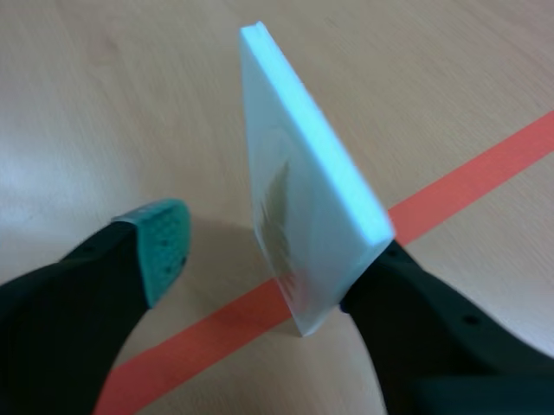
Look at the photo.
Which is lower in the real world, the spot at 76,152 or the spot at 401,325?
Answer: the spot at 76,152
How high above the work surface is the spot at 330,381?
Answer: about 0.000 m
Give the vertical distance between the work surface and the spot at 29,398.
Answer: about 0.087 m
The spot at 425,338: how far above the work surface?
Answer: about 0.076 m
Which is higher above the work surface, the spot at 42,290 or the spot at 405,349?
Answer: the spot at 42,290
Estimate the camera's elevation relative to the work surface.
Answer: about 0.164 m
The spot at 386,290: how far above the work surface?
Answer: about 0.064 m
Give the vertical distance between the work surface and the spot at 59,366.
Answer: about 0.078 m
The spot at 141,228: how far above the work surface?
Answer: about 0.058 m
